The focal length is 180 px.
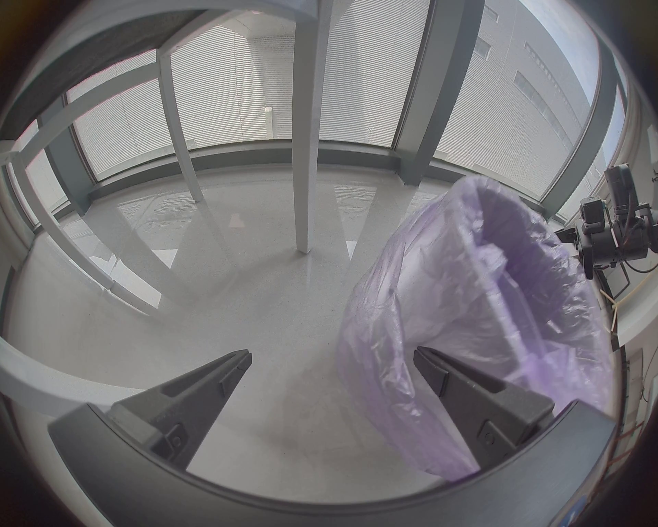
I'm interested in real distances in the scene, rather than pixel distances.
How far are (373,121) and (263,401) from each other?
78.5 centimetres

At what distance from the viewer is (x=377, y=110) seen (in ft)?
1.53

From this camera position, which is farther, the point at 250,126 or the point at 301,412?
the point at 250,126

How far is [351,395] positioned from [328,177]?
1.796ft

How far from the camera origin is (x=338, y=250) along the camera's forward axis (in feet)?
1.18

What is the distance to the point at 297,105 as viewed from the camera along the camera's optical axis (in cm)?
14.3

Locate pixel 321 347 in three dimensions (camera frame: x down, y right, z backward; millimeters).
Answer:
(126, -12, -252)

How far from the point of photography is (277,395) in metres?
0.21

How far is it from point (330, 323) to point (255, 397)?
15.8 cm

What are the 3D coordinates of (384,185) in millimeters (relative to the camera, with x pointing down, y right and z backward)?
(-255, 177, -531)

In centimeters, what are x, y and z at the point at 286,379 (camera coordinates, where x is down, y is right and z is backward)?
(16.3, -6.1, -22.0)

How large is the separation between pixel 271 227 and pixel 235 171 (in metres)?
0.31

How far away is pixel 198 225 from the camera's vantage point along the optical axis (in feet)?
1.17

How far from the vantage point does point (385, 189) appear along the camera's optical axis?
0.52 metres

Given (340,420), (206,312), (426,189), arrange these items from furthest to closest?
(426,189) → (206,312) → (340,420)

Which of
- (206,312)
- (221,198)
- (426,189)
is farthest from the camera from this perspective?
(426,189)

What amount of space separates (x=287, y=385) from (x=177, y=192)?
60.4cm

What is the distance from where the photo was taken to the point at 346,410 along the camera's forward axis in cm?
20.5

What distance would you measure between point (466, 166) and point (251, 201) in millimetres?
945

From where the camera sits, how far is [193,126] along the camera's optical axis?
410 mm

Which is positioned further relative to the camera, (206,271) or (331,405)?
(206,271)

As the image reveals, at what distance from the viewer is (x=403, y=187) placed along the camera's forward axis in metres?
0.55

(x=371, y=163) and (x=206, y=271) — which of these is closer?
(x=206, y=271)
